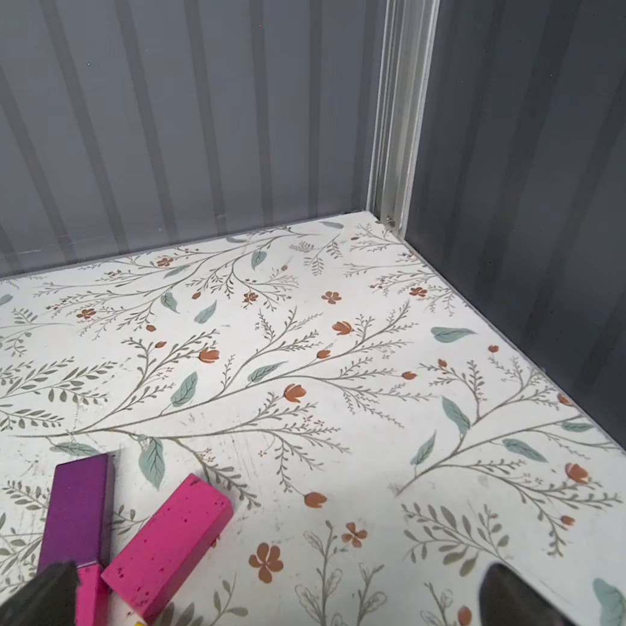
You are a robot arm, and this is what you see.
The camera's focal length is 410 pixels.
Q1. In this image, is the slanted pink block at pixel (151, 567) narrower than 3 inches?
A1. yes

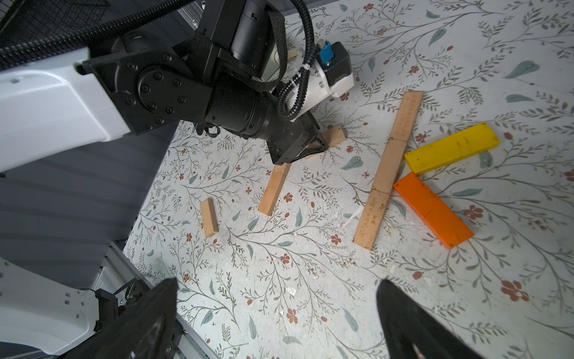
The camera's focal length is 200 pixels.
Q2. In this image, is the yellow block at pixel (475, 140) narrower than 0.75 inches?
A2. no

